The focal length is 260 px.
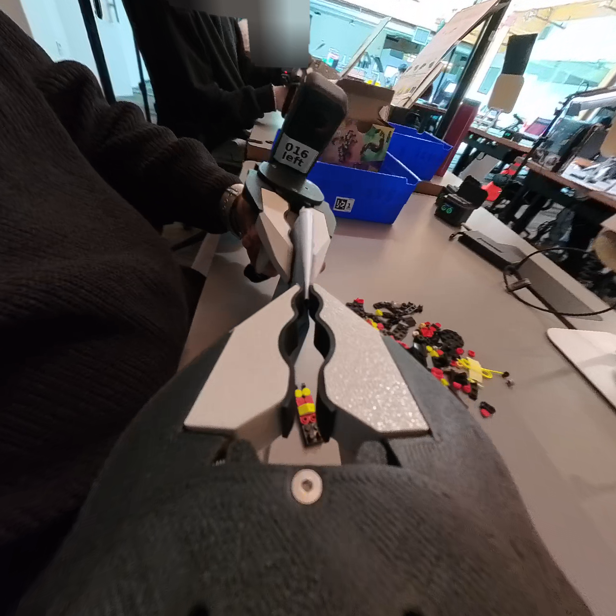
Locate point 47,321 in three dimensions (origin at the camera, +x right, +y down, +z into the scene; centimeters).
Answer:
(-14.8, 0.8, 14.7)

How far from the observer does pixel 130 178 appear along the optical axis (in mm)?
321

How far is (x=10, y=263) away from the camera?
14.9 centimetres

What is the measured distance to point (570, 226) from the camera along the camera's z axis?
1.686 metres

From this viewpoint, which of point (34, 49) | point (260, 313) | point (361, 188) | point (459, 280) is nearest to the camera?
point (260, 313)

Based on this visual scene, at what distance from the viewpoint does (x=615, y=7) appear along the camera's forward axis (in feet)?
13.369

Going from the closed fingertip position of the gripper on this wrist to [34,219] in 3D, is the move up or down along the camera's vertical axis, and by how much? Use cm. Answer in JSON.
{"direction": "up", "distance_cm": 4.5}

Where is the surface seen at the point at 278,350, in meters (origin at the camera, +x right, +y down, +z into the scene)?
(-0.010, 0.014, 0.088)

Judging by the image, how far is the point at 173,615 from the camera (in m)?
0.036

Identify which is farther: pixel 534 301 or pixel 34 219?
pixel 534 301

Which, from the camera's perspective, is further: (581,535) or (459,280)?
(459,280)

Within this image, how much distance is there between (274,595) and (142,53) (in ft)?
3.943

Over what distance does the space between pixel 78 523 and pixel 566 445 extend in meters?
0.399

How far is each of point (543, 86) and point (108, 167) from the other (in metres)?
6.964

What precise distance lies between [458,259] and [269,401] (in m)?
0.584

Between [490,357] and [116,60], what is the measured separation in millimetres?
5251

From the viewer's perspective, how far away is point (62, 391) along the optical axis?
154 millimetres

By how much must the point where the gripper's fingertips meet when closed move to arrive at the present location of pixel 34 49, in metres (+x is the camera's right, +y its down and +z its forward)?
(-0.271, -0.241, 0.103)

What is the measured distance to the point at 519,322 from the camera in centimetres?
41.5

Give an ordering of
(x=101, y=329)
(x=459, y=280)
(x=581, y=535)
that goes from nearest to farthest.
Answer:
1. (x=101, y=329)
2. (x=581, y=535)
3. (x=459, y=280)

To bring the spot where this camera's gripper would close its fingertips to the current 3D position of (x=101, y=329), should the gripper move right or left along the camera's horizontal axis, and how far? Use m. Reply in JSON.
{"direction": "left", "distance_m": 0.139}

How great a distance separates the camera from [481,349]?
353mm

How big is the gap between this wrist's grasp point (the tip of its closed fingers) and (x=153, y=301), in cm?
14.4

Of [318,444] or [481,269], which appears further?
[481,269]

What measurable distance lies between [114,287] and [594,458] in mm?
472

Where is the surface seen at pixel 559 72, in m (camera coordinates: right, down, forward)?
(4.283, -4.020, 4.409)

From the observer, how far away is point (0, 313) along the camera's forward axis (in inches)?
5.07
